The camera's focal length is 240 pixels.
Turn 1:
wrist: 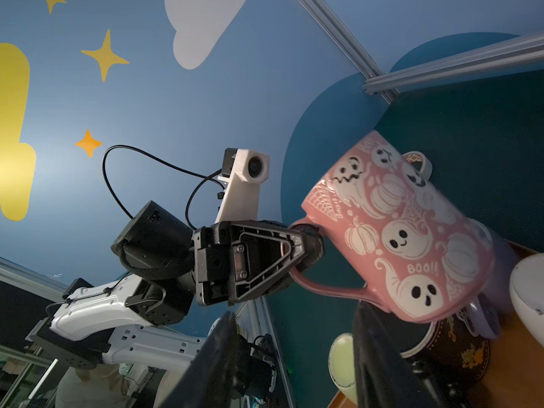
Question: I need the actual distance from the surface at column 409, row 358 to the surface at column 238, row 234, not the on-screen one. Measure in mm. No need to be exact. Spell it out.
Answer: Two hundred sixteen millimetres

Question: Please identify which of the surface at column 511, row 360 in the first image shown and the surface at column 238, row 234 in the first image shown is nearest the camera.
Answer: The surface at column 238, row 234 in the first image shown

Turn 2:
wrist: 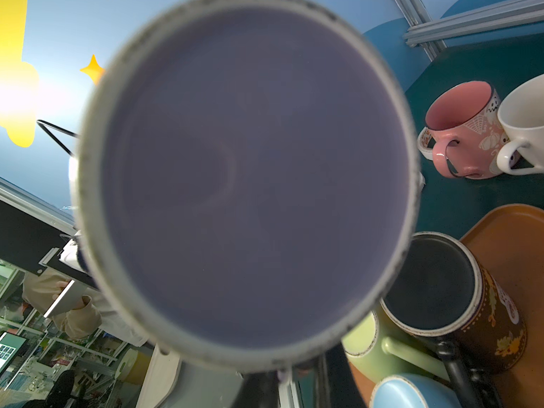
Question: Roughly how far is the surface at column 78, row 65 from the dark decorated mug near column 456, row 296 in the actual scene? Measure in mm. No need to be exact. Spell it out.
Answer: Seven hundred ninety-six millimetres

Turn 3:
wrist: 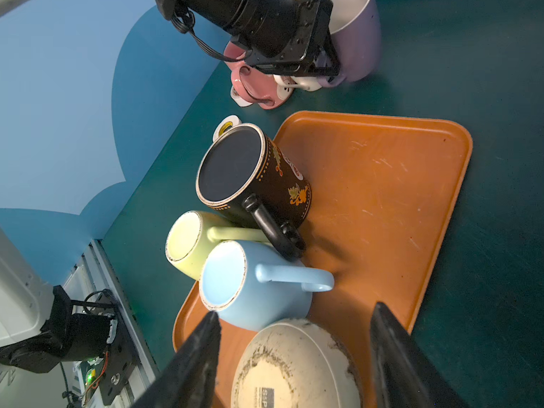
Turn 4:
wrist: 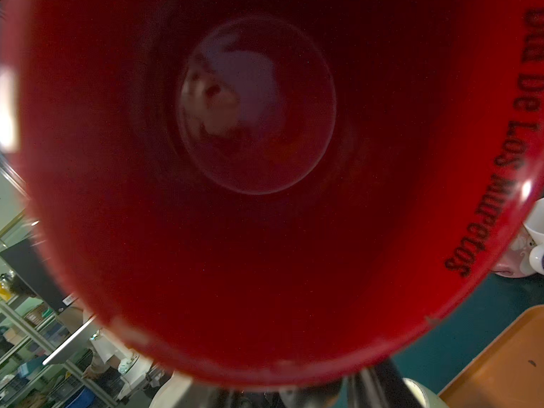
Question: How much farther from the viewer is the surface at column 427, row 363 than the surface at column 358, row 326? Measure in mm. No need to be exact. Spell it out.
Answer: Three hundred forty-one millimetres

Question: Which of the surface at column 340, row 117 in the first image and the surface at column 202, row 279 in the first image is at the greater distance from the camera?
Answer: The surface at column 340, row 117 in the first image

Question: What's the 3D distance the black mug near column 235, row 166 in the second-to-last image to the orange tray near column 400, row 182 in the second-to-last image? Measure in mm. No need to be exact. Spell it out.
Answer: One hundred ninety-one millimetres

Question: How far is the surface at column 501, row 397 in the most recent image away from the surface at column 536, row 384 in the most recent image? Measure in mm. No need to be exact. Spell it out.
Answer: Forty-two millimetres

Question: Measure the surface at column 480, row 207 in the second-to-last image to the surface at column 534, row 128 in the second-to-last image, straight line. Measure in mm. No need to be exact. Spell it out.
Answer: Ninety-three millimetres

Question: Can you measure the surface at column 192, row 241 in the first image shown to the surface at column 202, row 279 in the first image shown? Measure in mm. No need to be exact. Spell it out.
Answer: Sixty-three millimetres

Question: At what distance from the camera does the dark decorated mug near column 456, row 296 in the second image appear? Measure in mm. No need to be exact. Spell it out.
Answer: Two hundred sixteen millimetres

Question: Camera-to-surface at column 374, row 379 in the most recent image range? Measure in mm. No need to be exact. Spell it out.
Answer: Sixty-two millimetres

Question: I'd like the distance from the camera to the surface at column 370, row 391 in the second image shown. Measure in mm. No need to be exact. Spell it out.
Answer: Three hundred thirty-four millimetres

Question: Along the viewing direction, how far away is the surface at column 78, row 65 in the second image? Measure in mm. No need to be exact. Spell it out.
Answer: Five hundred fifty-one millimetres

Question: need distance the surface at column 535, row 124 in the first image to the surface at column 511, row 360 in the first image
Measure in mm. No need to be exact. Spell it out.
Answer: Three hundred thirty-four millimetres

